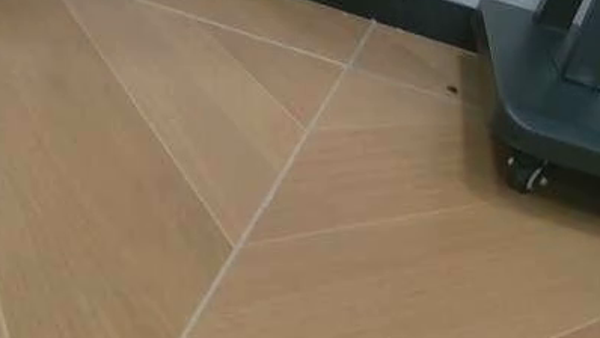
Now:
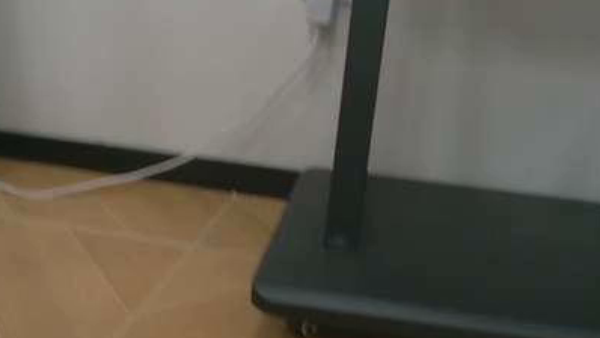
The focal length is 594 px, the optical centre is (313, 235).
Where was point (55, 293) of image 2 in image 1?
[201, 85]
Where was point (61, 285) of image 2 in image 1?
[206, 78]
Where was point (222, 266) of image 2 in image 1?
[392, 94]
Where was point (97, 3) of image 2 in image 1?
out of view
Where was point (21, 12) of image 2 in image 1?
out of view
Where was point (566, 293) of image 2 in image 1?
out of view
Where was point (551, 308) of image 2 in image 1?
out of view
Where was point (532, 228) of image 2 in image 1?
out of view
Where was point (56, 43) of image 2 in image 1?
out of view
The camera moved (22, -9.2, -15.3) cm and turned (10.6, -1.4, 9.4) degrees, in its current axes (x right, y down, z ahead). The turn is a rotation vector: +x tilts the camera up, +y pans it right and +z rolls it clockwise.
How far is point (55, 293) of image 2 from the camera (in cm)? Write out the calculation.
Match in image 1: (201, 85)
Lens distortion: small
With the camera's turn undone = (201, 85) rotated by (-10.6, 1.4, -9.4) degrees = (205, 216)
Disparity in x = 205 - 55 = 150 px
Pixels from centre = 205 - 313 = -108 px
Depth = (focal length * move right - pixels from centre * move ahead) / disparity = (594 * 22 - (-108) * (-15.3)) / 150 = (13068 - 1652.4) / 150 = 11415.6 / 150 = 76.1 cm
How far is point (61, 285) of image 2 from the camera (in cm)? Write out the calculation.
Match in image 1: (206, 78)
Lens distortion: small
With the camera's turn undone = (206, 78) rotated by (-10.6, 1.4, -9.4) degrees = (209, 209)
Disparity in x = 209 - 61 = 148 px
Pixels from centre = 209 - 313 = -104 px
Depth = (focal length * move right - pixels from centre * move ahead) / disparity = (594 * 22 - (-104) * (-15.3)) / 148 = (13068 - 1591.2) / 148 = 11476.8 / 148 = 77.5 cm
